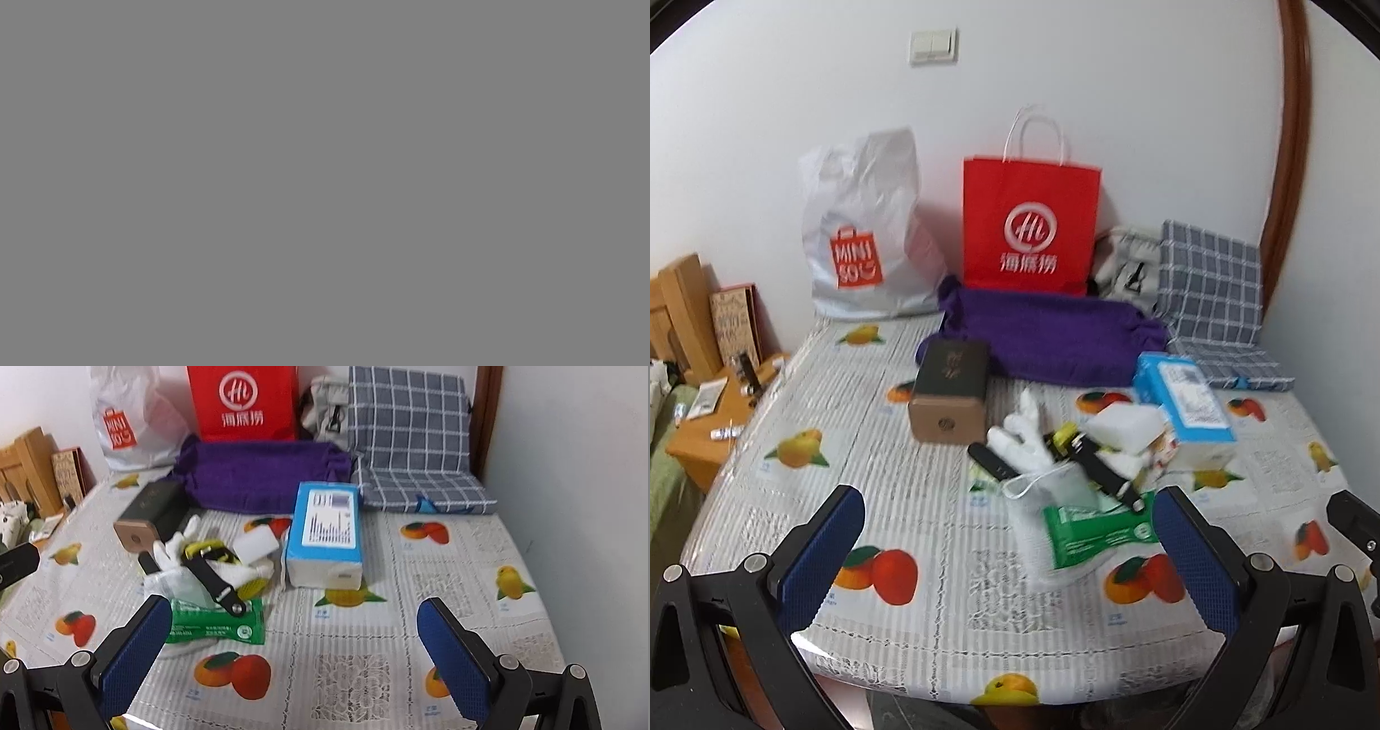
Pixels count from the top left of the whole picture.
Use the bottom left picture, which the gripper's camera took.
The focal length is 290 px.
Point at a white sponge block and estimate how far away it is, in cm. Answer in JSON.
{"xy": [254, 545], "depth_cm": 34.5}
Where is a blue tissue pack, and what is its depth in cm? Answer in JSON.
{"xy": [327, 533], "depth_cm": 35.4}
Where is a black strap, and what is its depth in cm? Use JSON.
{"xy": [215, 576], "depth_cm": 32.3}
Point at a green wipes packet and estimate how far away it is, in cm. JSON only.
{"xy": [218, 620], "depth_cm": 30.6}
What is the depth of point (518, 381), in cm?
46.4
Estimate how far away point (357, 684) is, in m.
0.25
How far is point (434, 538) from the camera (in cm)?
41.6
